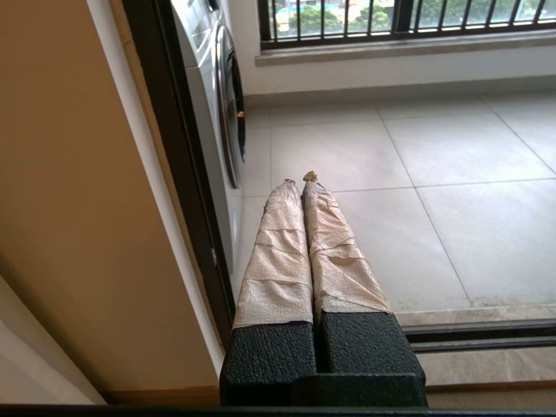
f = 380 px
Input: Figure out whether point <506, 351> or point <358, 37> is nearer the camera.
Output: point <506, 351>
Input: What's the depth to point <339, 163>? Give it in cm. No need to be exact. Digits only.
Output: 185
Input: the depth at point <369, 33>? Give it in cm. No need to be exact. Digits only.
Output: 239
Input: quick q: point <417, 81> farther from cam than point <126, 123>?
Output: Yes
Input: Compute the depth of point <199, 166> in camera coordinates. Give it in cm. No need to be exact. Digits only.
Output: 63
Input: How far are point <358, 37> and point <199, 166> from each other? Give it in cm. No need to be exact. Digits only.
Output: 212
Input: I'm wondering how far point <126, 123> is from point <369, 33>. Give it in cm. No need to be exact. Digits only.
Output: 230
